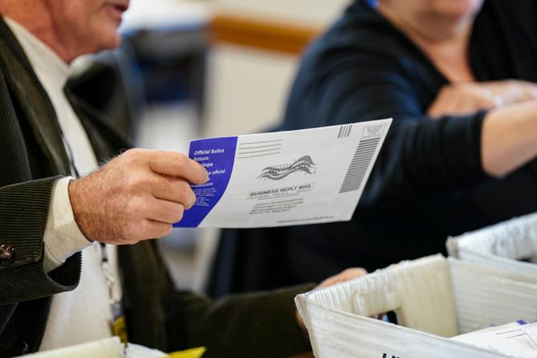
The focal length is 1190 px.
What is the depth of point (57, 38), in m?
1.526
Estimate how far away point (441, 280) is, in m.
1.319
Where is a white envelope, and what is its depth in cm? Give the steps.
Location: (283, 176)
Edges: (174, 225), (376, 156)
Size in pixels = √((376 - 174)² + (225 - 156)²) = 213 px
Physical size ≈ 22.5 cm
Depth = focal length · physical size / size in pixels = 1190 · 22.5 / 213 = 125.7 cm
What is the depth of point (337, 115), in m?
1.787
